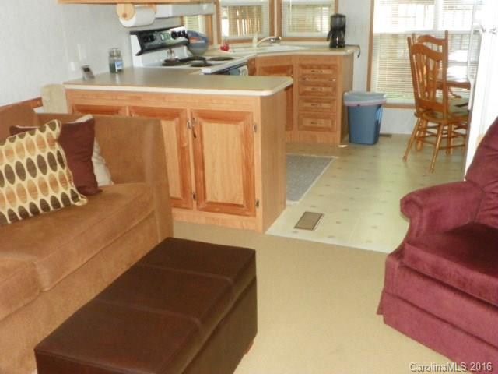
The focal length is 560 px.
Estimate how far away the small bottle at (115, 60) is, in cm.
435.1
